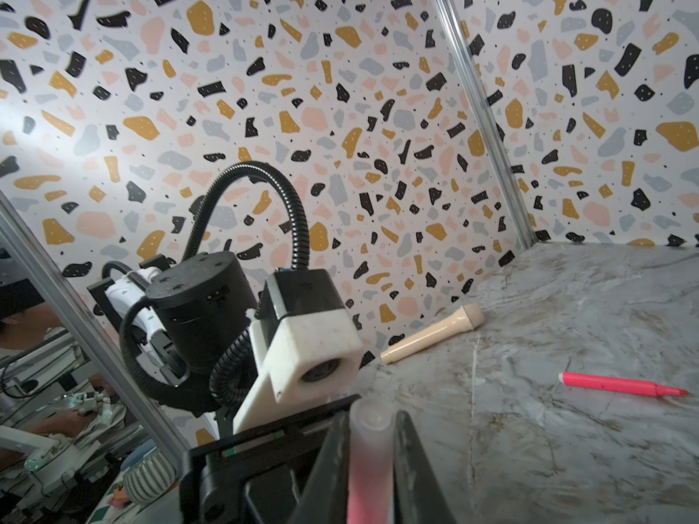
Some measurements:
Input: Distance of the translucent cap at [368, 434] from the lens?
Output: ~8 cm.
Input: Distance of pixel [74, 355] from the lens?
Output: ~71 cm.
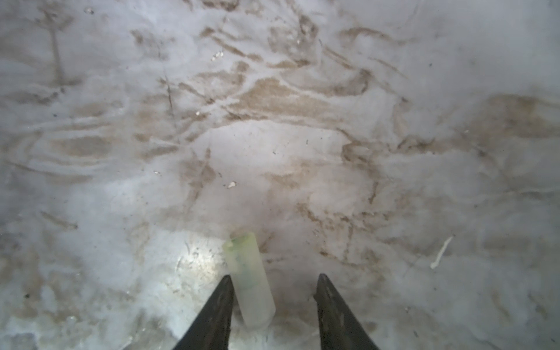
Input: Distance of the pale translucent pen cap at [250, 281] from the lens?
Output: ~10 cm.
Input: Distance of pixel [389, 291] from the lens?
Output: ~10 cm.
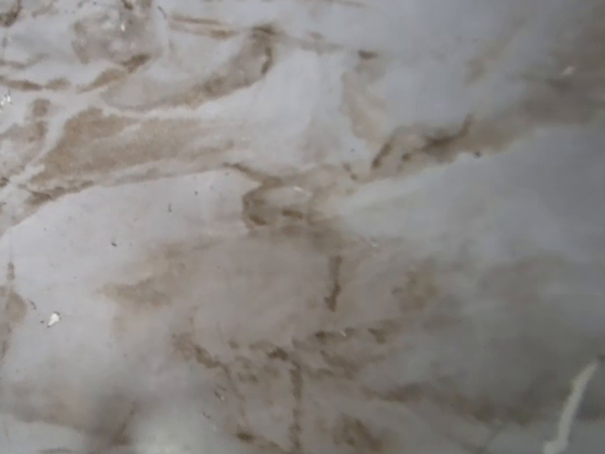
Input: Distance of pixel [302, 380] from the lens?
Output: ~10 cm.
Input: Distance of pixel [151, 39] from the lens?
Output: ~11 cm.
